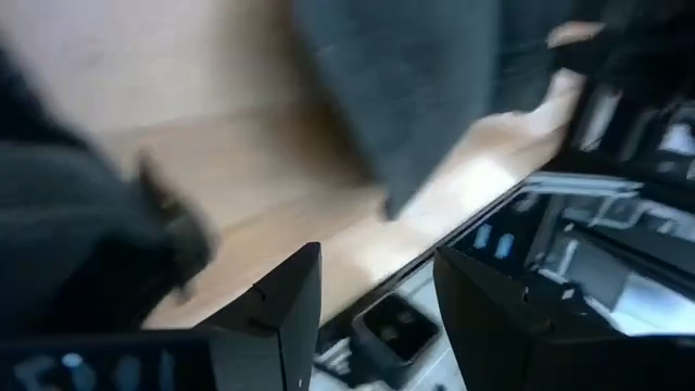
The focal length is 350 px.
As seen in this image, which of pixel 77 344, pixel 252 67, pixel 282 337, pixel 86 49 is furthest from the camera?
pixel 252 67

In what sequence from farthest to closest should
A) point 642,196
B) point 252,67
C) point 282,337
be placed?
1. point 642,196
2. point 252,67
3. point 282,337

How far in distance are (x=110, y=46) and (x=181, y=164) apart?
5.6 centimetres

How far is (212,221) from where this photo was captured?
0.624 feet

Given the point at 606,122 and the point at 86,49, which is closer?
the point at 86,49

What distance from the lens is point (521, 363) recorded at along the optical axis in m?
0.06

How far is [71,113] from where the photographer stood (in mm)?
120

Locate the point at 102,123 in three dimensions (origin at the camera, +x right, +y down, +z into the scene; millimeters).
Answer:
(-92, -28, 129)

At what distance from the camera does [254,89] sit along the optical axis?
0.18 metres

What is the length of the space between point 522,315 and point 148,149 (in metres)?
0.15

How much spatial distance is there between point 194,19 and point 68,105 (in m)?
0.06

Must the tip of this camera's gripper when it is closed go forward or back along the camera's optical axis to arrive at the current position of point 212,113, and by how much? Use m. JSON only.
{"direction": "forward", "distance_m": 0.055}

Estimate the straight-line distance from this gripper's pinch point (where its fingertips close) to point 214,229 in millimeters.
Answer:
118

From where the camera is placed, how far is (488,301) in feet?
0.24

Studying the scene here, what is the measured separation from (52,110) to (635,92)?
0.28m

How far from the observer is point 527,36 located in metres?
0.23

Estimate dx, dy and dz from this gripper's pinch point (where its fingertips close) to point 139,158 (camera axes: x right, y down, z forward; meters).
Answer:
(-0.098, -0.036, 0.036)

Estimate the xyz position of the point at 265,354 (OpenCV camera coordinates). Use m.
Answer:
(-0.013, 0.024, 0.053)

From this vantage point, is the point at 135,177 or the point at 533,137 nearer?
the point at 135,177

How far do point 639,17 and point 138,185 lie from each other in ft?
0.91

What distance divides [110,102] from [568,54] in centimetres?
25.6

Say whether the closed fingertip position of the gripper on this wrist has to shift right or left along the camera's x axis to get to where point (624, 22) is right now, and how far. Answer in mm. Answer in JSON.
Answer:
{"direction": "right", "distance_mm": 147}

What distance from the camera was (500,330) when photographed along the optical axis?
0.07 meters

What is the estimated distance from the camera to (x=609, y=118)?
0.42 m

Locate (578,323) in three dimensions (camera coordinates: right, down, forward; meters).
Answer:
(0.041, 0.023, 0.063)

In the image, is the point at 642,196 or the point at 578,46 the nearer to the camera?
the point at 578,46

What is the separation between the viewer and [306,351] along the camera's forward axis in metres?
0.08
